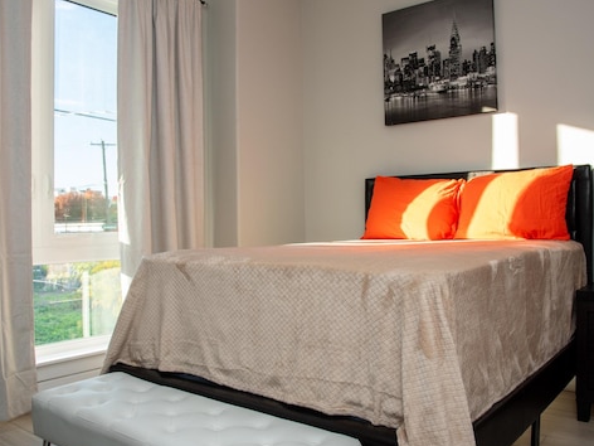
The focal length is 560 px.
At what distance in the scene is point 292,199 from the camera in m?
4.20

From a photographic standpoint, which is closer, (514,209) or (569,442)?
(569,442)

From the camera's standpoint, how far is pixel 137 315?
217 centimetres

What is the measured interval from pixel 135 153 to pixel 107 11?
888mm

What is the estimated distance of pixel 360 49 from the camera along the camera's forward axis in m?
4.01

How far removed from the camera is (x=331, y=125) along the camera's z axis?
4.17 m

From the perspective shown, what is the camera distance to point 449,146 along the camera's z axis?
3.57 metres

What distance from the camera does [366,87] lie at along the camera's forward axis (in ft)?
13.0

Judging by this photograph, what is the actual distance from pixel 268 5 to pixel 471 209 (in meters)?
2.10

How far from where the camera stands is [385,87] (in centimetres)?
383

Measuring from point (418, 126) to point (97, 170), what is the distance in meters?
2.04

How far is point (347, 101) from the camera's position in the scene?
407 centimetres

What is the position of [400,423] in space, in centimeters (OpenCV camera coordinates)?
(26, 51, 142)

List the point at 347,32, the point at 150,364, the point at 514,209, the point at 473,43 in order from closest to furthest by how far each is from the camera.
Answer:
the point at 150,364
the point at 514,209
the point at 473,43
the point at 347,32

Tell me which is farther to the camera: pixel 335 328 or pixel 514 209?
pixel 514 209

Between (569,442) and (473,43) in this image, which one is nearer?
(569,442)

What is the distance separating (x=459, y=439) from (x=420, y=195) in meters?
2.21

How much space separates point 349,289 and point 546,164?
6.95 feet

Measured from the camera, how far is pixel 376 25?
154 inches

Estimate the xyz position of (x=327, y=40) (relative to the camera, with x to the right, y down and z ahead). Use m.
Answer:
(0.23, -1.35, 4.18)

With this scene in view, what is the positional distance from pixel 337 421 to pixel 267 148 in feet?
8.88

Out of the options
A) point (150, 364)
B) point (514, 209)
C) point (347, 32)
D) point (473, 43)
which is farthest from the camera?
point (347, 32)

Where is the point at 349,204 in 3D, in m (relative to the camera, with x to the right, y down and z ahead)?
(0.38, -0.13, 4.07)
